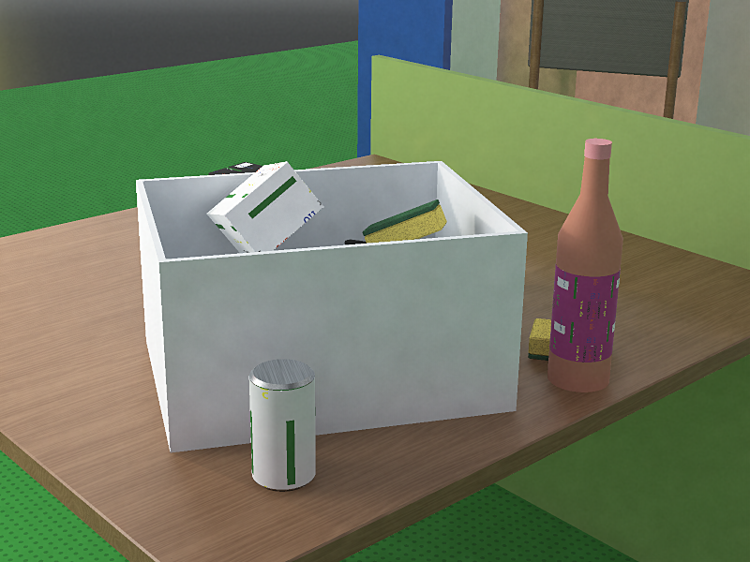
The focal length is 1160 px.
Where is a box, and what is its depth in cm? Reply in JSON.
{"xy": [265, 209], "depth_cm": 131.0}
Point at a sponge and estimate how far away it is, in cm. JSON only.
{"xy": [408, 224], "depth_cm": 136.7}
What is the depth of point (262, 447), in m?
1.16
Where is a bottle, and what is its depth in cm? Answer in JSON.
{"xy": [586, 282], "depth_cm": 134.4}
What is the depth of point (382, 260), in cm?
123.4
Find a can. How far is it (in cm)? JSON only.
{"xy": [282, 424], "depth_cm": 114.6}
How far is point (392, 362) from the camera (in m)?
1.28
